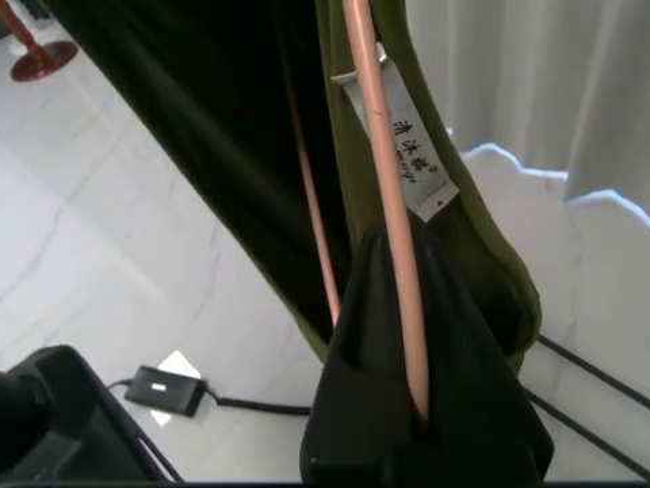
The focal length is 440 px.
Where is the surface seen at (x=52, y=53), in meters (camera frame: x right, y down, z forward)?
(-1.593, -1.118, 2.673)

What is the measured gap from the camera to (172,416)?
121.5cm

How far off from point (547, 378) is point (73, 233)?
1.699 meters

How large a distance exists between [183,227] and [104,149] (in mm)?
700

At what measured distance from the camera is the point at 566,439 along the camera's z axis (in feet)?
3.064

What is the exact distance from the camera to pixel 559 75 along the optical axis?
110.2cm

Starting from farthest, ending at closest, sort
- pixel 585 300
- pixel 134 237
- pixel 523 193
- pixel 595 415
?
pixel 134 237 > pixel 523 193 > pixel 585 300 > pixel 595 415

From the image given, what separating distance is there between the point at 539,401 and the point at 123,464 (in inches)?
35.90

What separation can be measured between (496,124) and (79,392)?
1370 mm

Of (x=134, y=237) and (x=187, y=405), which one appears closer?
(x=187, y=405)

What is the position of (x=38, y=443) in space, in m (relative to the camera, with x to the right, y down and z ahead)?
(-0.268, 0.188, 0.429)

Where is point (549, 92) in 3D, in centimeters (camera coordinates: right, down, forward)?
(61.9, -41.8, 115.4)

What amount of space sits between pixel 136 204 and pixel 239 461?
1072 mm

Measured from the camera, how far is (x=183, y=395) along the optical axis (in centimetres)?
120.3

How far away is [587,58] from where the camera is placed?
1.035 m

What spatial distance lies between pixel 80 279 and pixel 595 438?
162.6 centimetres

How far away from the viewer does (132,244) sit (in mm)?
1622

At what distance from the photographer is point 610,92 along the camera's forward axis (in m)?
1.014

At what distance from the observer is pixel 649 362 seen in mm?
977

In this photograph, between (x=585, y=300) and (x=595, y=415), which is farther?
(x=585, y=300)

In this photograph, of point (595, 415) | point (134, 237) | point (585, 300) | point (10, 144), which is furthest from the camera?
point (10, 144)

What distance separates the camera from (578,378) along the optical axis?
996 mm
